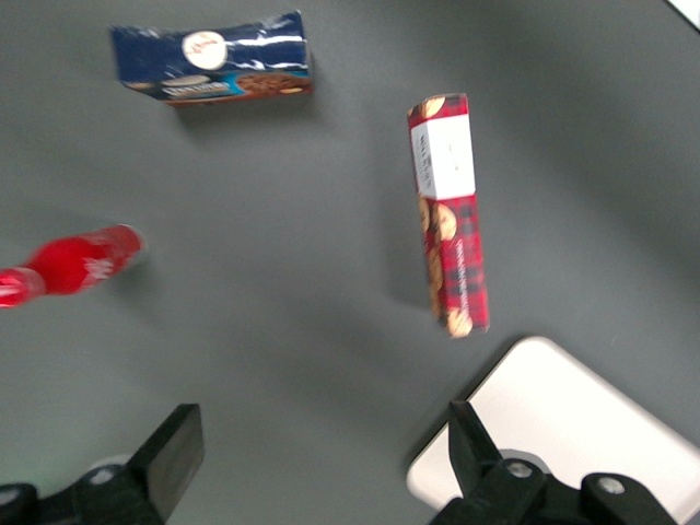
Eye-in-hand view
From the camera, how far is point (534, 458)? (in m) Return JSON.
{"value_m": 0.557}
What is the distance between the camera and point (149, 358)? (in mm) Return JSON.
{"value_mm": 519}
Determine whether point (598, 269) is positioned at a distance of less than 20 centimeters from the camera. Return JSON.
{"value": false}
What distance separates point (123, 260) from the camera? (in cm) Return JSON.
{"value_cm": 43.0}
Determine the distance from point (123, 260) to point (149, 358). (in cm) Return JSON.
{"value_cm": 14.9}
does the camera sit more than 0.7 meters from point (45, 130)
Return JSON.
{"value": false}
